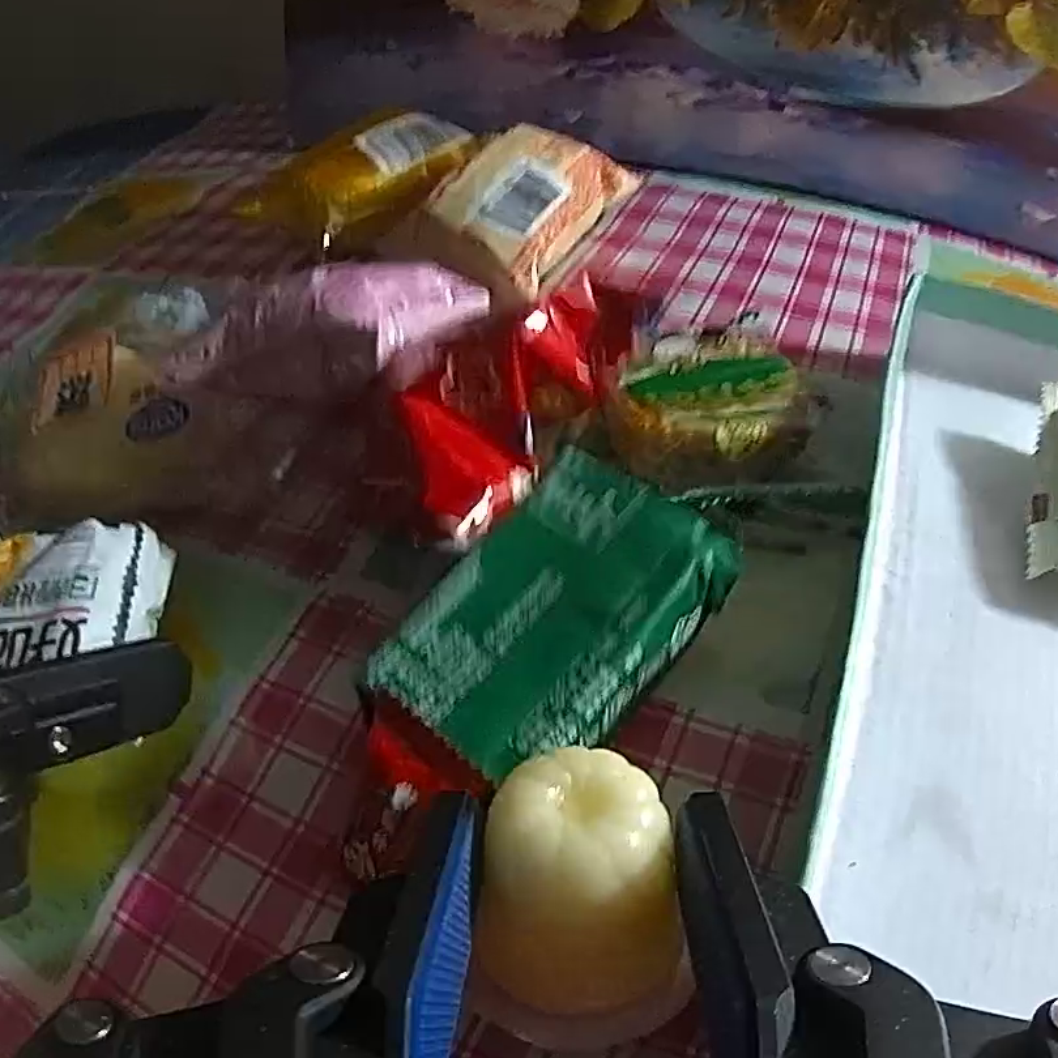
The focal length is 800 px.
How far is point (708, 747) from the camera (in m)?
0.164
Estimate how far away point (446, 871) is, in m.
0.096
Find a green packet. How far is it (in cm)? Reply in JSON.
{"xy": [529, 651], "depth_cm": 14.8}
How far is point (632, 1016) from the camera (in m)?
0.117
